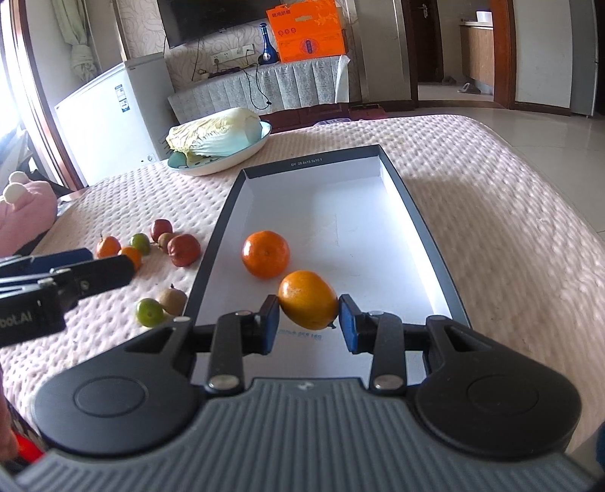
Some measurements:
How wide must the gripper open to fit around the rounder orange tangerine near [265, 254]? Best guess: 4.0 cm.
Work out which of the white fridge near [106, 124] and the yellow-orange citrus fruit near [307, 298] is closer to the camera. Pretty sure it's the yellow-orange citrus fruit.
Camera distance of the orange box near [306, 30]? That's 132.3 cm.
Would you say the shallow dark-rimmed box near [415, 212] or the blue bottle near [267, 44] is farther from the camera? I think the blue bottle.
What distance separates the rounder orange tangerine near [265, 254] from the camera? It's about 21.9 cm away.
